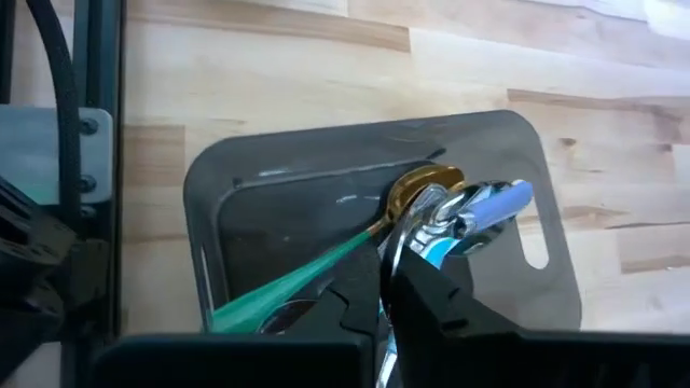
> Distance, the grey tray at [270, 194] to the spot at pixel [171, 113]?
A) 17 mm B) 177 mm C) 80 mm D) 37 mm
C
> Which is farther from the spot the photo was taken from, the green-handled spoon at [291, 282] or the grey tray at [270, 194]?
A) the grey tray B) the green-handled spoon
A
> Say whether the spot at pixel [133, 164] is located less than 100 mm from the camera that shot this.
A) Yes B) No
B
> How far away does the spot at pixel [573, 179] sit from the point where this was shot?
A) 326 mm B) 159 mm
A
> If you measured from the camera, would the spot at pixel [151, 165] or the spot at pixel [355, 225] be closer?
A) the spot at pixel [355, 225] B) the spot at pixel [151, 165]
B
